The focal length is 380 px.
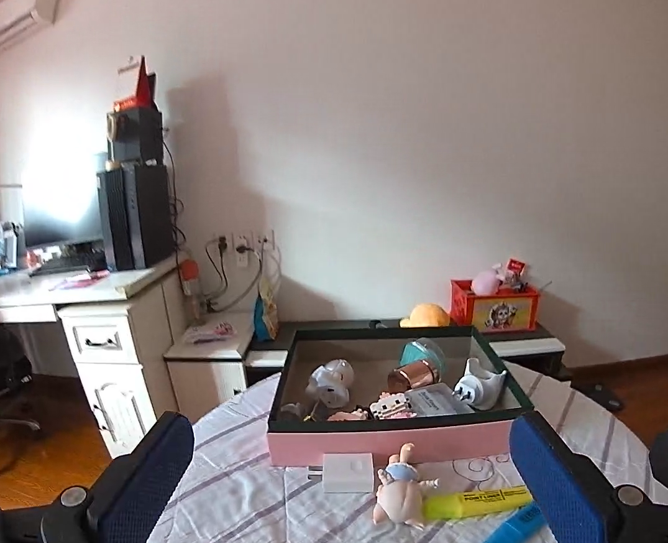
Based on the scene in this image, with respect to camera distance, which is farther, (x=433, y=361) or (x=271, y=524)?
(x=433, y=361)

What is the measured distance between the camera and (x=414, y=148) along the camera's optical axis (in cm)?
147.0

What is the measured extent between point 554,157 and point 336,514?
1.691 meters

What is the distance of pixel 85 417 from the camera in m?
1.498

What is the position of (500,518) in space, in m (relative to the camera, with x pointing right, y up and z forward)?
(0.150, -0.221, 0.269)

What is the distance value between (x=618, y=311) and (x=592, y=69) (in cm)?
125.7

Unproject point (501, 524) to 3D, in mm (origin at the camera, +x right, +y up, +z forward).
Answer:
(148, -222, 261)

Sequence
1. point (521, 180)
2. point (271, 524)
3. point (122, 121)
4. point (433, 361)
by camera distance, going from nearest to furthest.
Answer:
point (271, 524), point (433, 361), point (122, 121), point (521, 180)

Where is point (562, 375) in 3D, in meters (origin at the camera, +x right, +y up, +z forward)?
(0.895, -0.392, 1.265)

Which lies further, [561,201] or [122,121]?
[561,201]

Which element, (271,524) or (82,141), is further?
(82,141)

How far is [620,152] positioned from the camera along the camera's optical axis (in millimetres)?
1434

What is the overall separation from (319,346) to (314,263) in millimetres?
1006

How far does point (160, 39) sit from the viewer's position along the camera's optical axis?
4.455 feet

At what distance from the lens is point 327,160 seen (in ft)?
4.868

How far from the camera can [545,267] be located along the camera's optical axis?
1565 mm

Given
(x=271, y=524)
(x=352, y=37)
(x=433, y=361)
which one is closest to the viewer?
(x=271, y=524)

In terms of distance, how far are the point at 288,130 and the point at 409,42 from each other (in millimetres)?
633

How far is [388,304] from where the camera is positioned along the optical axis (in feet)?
5.272

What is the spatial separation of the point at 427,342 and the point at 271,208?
3.714 feet

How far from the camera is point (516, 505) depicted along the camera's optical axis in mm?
272

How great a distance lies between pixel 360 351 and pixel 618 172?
1.730m

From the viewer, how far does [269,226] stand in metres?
1.540
